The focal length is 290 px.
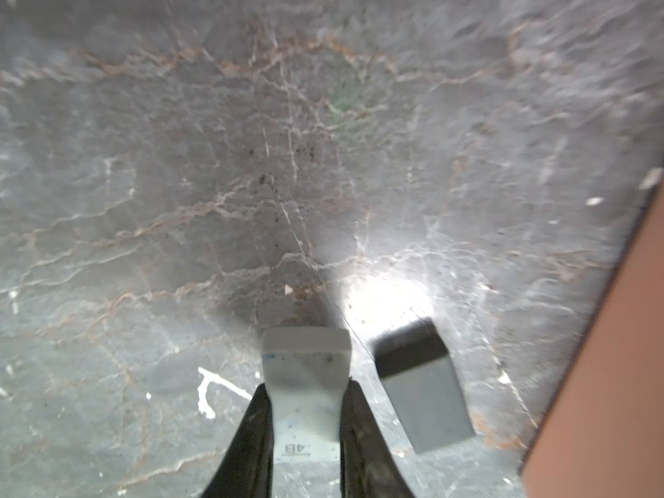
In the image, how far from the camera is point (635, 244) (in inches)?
3.78

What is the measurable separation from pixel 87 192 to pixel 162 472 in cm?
11.9

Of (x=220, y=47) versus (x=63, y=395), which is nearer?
(x=220, y=47)

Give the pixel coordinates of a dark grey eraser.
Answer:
[420, 386]

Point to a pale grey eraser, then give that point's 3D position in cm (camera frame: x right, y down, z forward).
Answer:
(305,355), at (-0.7, 2.6, 7.7)

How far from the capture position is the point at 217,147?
71mm

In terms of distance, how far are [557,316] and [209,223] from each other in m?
0.118

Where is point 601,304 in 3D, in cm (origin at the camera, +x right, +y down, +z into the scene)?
(8.9, 1.7, 10.5)

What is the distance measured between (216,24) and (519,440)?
0.178 metres

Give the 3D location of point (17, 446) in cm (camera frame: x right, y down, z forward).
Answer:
(-12.9, 7.6, 11.0)

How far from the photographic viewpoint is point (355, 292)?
9.4 centimetres

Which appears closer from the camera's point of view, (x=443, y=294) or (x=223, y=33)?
(x=223, y=33)

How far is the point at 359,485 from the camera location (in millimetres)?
67

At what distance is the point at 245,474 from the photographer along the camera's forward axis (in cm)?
6.1

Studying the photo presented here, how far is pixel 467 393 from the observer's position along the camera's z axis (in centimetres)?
11.9

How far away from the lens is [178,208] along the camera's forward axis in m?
0.077

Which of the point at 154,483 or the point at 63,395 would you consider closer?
the point at 63,395

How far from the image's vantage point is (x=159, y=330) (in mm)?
93

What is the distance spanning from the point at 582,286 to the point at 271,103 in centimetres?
11.0
